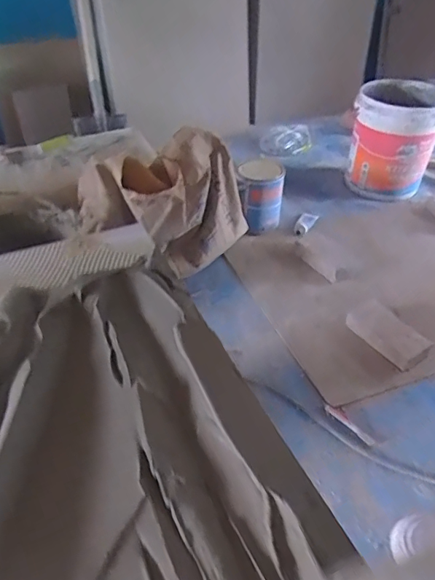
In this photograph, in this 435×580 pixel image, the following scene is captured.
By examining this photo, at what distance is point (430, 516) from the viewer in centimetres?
81.1

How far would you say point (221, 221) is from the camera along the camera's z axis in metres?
1.346

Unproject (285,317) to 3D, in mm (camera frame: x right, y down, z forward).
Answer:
(186, 75, 1259)

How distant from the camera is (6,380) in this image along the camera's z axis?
0.611m

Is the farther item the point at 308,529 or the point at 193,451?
the point at 193,451

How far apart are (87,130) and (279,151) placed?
29.51 inches

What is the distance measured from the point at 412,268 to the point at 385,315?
1.046ft

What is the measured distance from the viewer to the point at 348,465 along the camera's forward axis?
917 millimetres

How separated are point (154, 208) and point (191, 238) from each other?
0.228 metres

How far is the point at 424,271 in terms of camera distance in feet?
4.627

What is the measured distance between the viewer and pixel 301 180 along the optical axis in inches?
69.76

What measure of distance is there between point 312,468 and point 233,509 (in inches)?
18.35

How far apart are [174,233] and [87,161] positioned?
348 mm

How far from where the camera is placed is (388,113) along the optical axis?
151.9 cm

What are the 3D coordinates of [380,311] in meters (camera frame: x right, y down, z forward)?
(0.416, 0.056, 1.185)

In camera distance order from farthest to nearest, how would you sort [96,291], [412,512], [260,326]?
[260,326] → [412,512] → [96,291]

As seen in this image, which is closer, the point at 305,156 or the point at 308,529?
the point at 308,529

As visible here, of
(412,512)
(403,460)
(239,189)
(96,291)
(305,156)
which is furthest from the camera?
(305,156)

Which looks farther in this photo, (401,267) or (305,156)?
(305,156)

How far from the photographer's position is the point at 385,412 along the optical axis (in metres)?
0.989

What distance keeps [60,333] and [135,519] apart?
0.313 metres

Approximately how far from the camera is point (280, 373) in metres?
1.116

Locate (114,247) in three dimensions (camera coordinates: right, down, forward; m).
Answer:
(-0.194, -0.079, 0.865)
